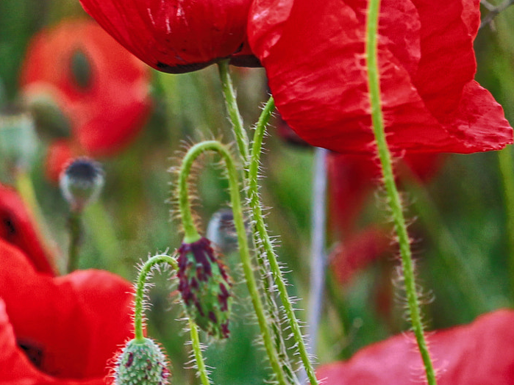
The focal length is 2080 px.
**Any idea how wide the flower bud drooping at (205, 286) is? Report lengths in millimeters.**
approximately 10 millimeters

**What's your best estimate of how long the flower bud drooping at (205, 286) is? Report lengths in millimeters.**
approximately 20 millimeters

